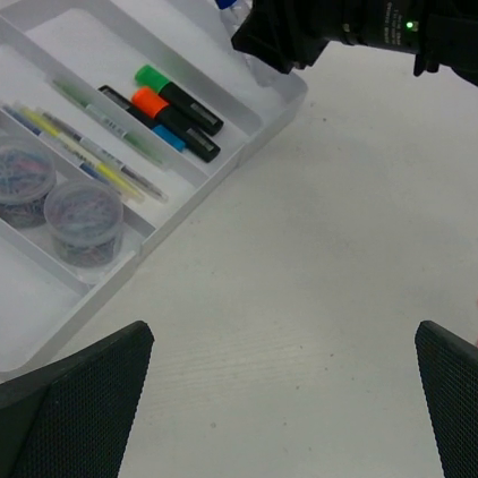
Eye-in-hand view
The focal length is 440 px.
[request] Left or right: which way must the jaws travel to line up with the tray located at (x=1, y=329)?
[reply] Left
[request] how far till the fingertips are even with the tray located at (x=1, y=329)
Roughly is fine. Say it as you would aloud.
[reply] Twelve centimetres
